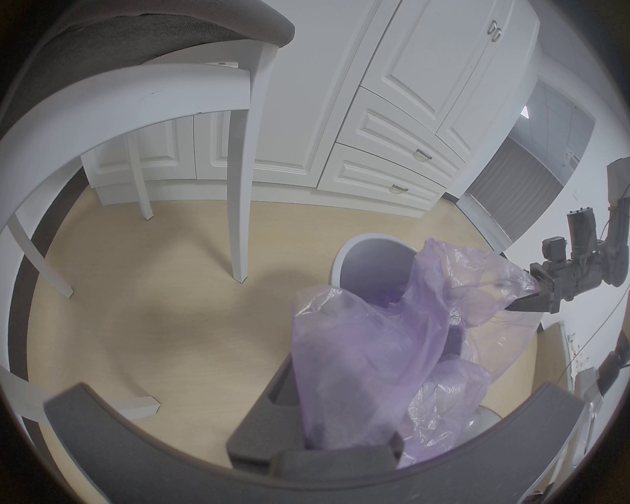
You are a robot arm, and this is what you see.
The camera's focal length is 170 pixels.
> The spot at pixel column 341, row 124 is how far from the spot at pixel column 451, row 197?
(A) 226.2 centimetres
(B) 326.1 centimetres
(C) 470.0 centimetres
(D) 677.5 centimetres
(A) 226.2 centimetres
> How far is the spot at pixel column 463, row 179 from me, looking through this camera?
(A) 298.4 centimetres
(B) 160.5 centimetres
(B) 160.5 centimetres
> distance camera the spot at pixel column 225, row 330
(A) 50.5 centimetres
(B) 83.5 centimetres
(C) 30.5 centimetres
(C) 30.5 centimetres
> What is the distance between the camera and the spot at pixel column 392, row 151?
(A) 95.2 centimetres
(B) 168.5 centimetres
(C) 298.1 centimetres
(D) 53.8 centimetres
(D) 53.8 centimetres
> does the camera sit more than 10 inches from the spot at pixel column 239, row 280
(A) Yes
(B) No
(A) Yes
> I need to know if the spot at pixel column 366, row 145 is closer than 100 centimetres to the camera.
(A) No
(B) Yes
(B) Yes
